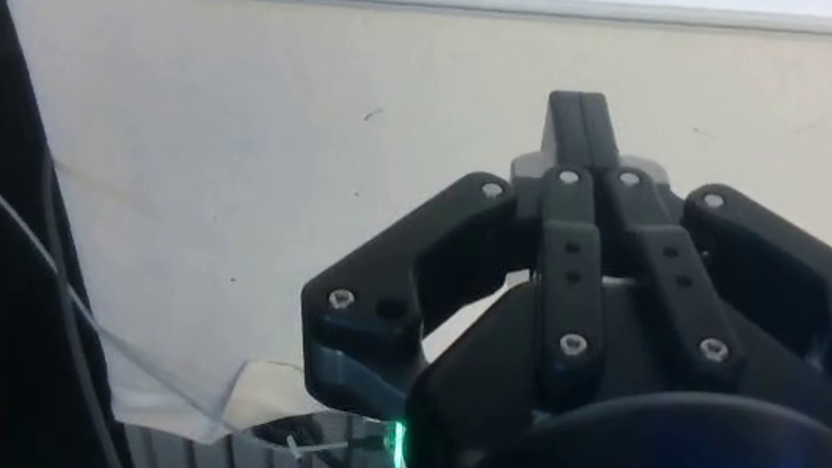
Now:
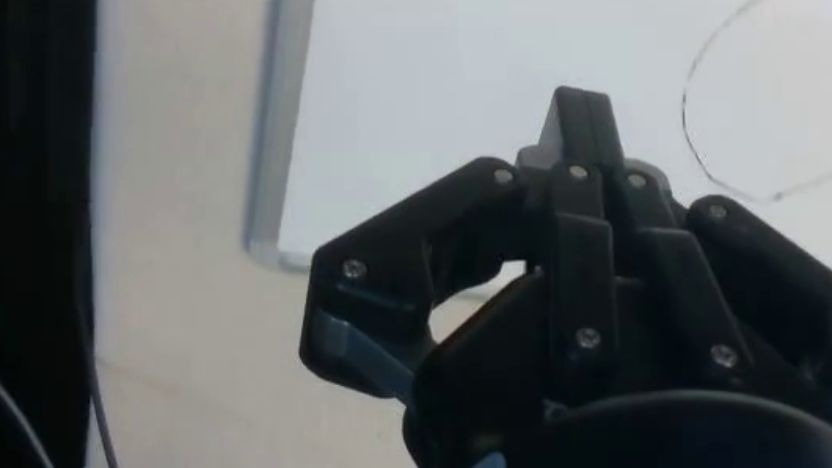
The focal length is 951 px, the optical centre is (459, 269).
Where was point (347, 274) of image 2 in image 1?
moved
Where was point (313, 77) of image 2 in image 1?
out of view
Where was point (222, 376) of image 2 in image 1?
[174, 136]
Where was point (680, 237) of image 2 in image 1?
moved
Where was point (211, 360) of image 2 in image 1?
[157, 118]
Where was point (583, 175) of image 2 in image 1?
moved
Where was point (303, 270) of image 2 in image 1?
out of view
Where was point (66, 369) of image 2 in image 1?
hidden
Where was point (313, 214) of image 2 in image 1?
out of view
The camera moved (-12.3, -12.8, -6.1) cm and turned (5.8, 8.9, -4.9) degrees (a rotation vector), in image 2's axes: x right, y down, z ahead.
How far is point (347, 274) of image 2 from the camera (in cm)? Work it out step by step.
Same point in image 1: it moved, so can't triangulate
Estimated depth: about 15.8 cm
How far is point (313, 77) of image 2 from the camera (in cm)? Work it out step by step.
Same point in image 1: out of view, so can't triangulate
Estimated depth: about 53.6 cm
